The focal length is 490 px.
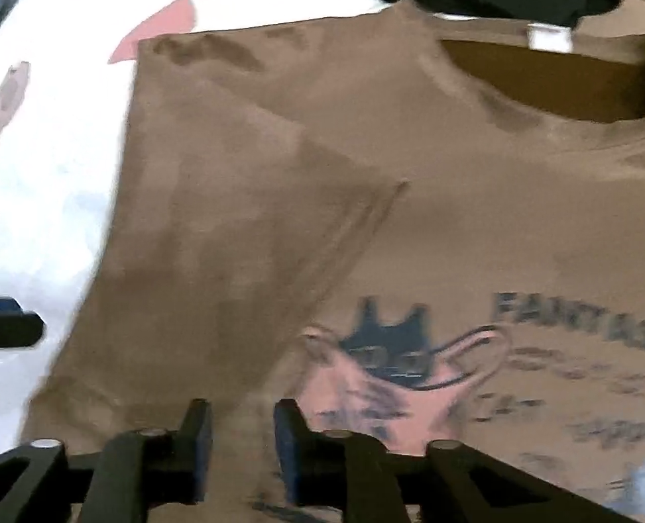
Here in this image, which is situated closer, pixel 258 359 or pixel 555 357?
pixel 555 357

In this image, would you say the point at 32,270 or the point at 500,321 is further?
the point at 32,270

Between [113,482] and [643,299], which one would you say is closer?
[113,482]

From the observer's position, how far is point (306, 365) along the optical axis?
0.777 feet

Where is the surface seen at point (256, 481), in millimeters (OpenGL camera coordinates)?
(-29, -103, -216)

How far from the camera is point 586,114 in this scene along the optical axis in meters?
0.252

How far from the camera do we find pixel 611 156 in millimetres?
234

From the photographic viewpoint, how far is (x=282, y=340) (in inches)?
9.65

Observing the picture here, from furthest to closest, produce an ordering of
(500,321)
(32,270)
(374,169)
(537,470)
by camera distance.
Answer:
(32,270) → (374,169) → (500,321) → (537,470)

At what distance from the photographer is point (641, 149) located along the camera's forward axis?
0.227m

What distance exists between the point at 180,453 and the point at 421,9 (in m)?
0.323

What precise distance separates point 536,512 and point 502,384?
6.03 inches

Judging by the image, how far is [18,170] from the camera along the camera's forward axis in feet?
1.204

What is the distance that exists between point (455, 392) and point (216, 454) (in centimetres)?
11.8

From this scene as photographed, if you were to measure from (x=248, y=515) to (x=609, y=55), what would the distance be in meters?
0.345

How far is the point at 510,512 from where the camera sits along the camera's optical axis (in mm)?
65

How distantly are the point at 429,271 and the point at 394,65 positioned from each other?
14.5cm

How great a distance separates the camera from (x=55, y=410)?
25.7 centimetres

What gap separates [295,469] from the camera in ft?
0.303

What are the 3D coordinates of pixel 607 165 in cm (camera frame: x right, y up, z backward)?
(15.6, 5.4, -23.4)

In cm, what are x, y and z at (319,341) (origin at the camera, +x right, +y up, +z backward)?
(-0.1, -3.9, -24.0)

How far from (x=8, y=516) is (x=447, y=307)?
0.207 metres

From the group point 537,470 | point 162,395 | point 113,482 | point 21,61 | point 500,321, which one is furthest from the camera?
point 21,61
